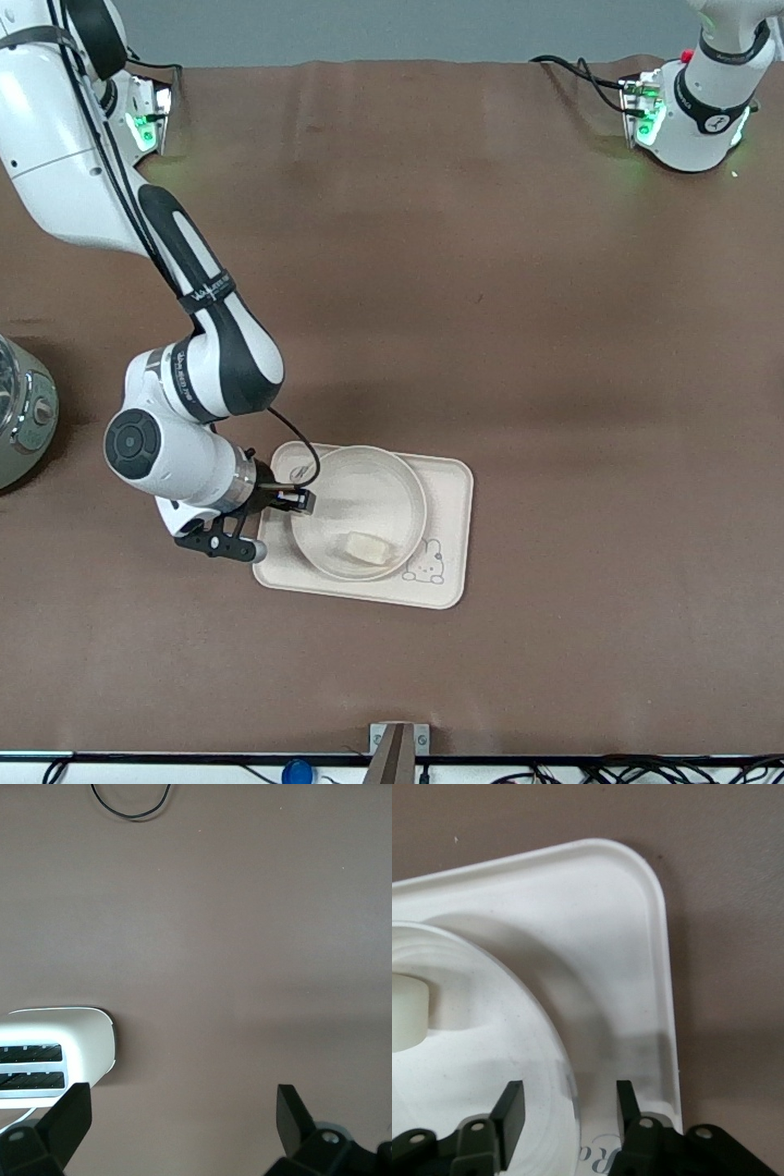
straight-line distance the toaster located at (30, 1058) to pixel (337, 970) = 21.7 inches
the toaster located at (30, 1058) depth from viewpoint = 19.2 inches
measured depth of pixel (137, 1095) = 24.6 inches
